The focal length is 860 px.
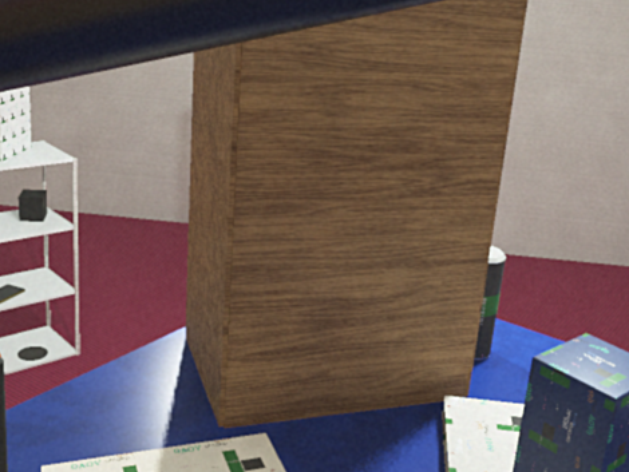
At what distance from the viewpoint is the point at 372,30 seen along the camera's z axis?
76.3 centimetres

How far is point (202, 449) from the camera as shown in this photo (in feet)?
2.72

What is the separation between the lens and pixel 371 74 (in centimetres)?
77.8

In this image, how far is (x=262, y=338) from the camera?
0.84m

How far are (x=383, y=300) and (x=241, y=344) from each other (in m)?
0.15

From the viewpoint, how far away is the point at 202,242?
913mm

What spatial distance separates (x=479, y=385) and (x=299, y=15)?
75.3 centimetres

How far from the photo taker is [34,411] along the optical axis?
874 millimetres

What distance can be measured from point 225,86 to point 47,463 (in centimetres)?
37.8

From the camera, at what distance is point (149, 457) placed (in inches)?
32.03

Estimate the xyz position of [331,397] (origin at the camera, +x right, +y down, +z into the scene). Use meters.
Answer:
(0.018, 0.167, 0.894)

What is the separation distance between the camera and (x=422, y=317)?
0.89 meters

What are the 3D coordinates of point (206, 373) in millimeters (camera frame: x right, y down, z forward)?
(-114, 146, 920)

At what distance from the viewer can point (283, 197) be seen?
31.31 inches

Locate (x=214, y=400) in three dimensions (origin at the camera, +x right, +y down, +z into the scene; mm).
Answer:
(-101, 167, 884)
